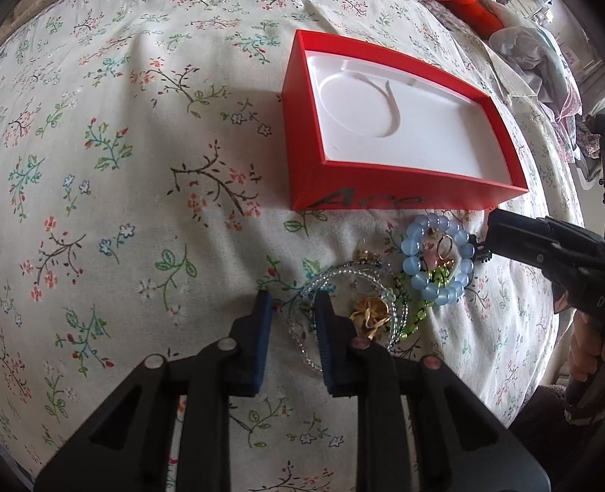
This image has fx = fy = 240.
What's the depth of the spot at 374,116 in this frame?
119 millimeters or so.
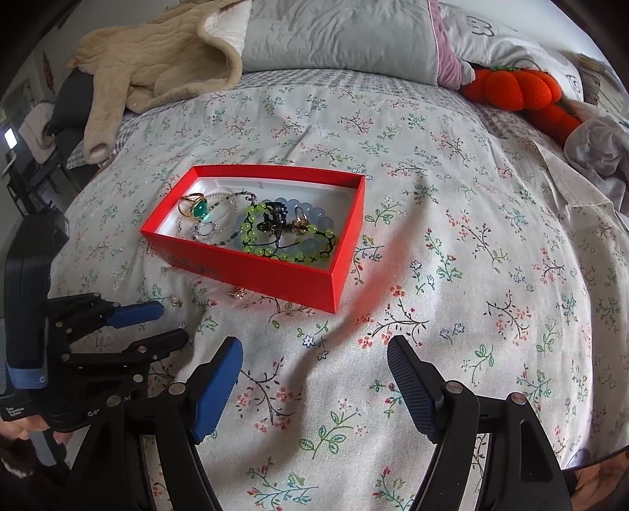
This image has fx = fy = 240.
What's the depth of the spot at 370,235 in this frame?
215 millimeters or so.
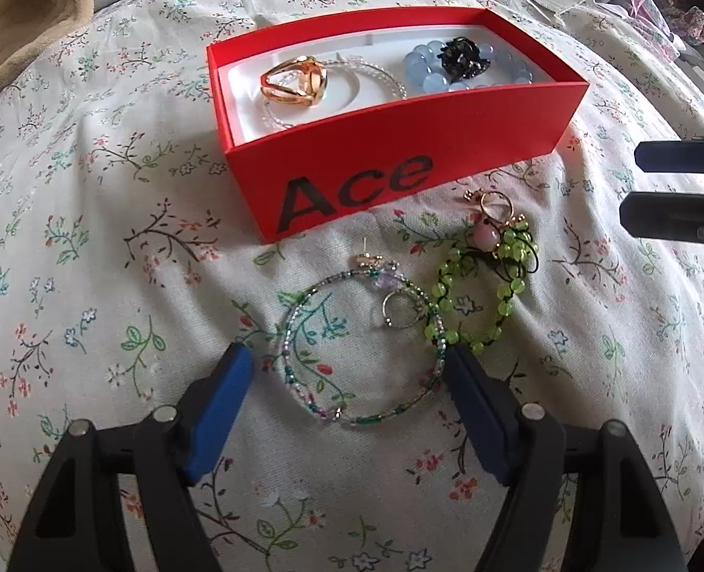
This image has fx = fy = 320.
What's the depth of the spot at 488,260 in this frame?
126 millimeters or so.
